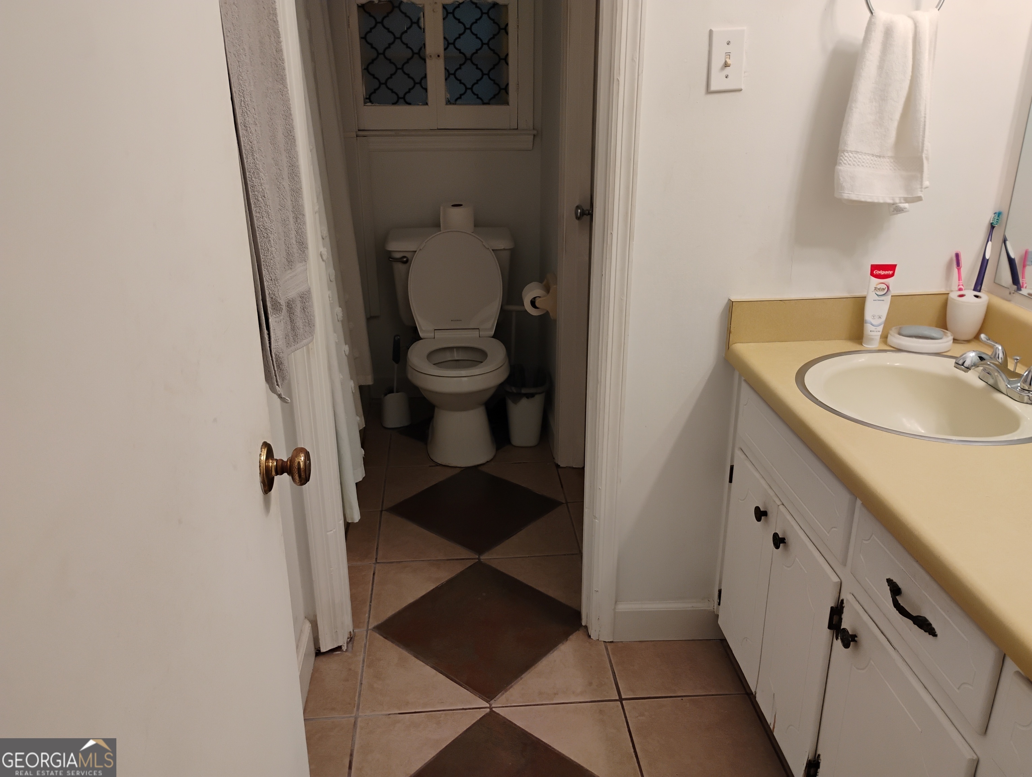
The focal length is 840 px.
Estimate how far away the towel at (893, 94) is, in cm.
163.3
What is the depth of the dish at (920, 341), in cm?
179.3
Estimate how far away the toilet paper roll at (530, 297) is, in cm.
301.3
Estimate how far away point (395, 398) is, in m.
3.25
